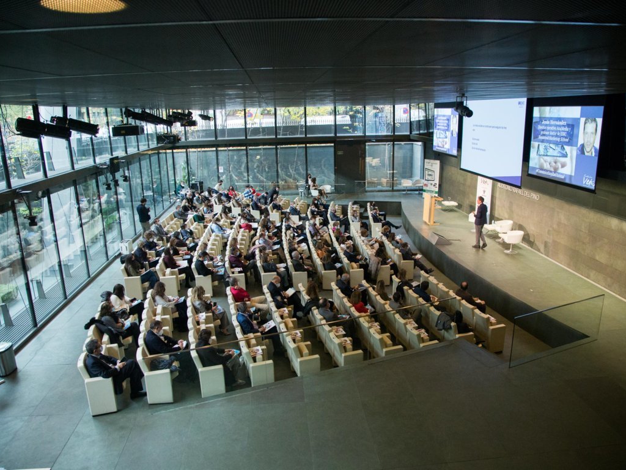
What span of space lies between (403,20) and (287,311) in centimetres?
690

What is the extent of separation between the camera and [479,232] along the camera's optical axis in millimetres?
13212

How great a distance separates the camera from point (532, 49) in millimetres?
3394

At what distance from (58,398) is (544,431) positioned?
6.76 metres

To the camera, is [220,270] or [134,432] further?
[220,270]

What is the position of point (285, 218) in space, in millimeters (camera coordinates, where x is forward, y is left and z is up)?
(16349, 994, 576)

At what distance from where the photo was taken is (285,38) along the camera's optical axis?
291cm

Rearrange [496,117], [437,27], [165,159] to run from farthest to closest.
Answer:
[165,159]
[496,117]
[437,27]

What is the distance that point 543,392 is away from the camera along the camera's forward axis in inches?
246

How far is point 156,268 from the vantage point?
448 inches

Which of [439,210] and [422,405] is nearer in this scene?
[422,405]

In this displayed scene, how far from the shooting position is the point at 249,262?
12185mm

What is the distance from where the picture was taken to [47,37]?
8.33 feet

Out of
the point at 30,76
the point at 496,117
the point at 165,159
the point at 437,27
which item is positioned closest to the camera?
the point at 437,27

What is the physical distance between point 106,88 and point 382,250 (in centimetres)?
889

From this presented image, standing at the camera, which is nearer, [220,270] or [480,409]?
[480,409]

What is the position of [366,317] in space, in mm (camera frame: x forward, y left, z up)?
(7788, -906, -1405)

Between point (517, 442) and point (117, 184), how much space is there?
13656 millimetres

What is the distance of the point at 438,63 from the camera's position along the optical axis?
4.29 metres

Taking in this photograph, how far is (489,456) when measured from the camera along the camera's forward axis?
5.16 metres

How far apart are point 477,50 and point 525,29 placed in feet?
2.81

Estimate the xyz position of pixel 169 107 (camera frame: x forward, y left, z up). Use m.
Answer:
(14.22, 4.46, 3.96)

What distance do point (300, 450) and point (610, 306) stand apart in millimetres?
7443
